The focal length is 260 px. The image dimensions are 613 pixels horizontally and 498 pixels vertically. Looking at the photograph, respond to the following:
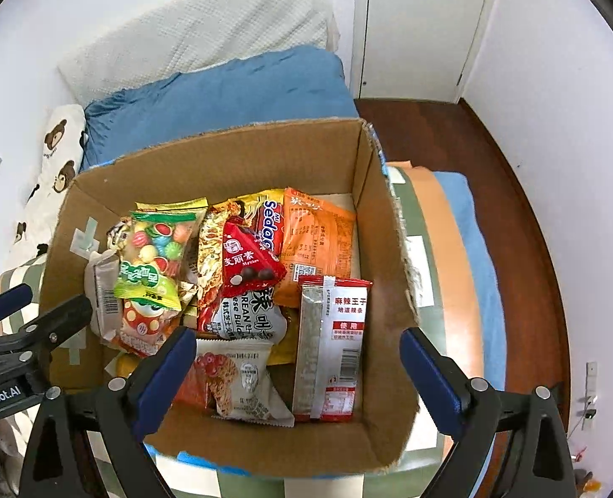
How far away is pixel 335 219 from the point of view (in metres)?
0.255

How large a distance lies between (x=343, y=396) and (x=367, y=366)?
35 millimetres

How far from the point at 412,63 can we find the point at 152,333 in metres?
1.938

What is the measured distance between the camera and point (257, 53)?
1071 mm

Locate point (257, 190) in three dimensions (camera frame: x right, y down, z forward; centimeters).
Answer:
(-5.3, -6.4, 27.6)

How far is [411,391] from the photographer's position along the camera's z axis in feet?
0.420

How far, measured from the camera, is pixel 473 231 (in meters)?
0.283

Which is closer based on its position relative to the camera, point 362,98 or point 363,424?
point 363,424

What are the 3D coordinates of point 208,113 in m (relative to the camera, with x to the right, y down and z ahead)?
(-0.392, -0.557, 0.901)

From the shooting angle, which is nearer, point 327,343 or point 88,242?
point 327,343

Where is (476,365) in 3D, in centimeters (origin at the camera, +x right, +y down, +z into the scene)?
(17.4, 11.6, 20.2)

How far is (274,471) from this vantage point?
110 mm

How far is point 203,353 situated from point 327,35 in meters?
1.552

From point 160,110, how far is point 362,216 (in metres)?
1.168

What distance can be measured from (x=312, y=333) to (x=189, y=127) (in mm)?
989

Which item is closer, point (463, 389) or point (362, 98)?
point (463, 389)

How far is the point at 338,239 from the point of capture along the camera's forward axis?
0.234 m

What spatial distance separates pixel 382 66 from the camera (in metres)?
1.346

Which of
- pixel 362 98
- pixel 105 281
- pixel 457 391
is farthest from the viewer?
pixel 362 98

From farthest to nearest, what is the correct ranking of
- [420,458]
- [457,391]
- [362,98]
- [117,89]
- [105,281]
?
[362,98] → [117,89] → [105,281] → [420,458] → [457,391]

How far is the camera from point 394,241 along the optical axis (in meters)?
0.167

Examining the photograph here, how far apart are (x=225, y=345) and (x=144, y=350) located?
0.297 ft

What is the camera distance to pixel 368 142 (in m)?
0.190
